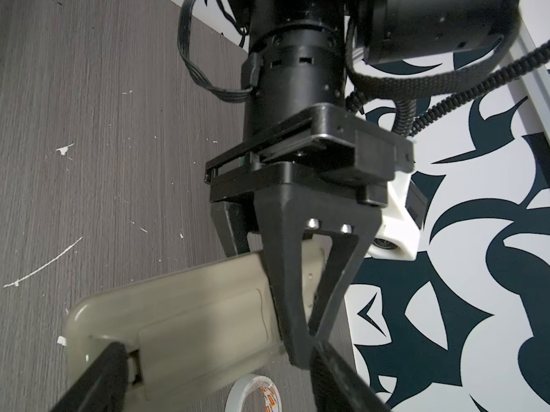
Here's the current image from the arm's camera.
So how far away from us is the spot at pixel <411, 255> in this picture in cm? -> 20.7
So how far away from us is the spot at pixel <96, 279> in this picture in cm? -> 28.7
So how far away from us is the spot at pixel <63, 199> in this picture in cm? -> 27.4
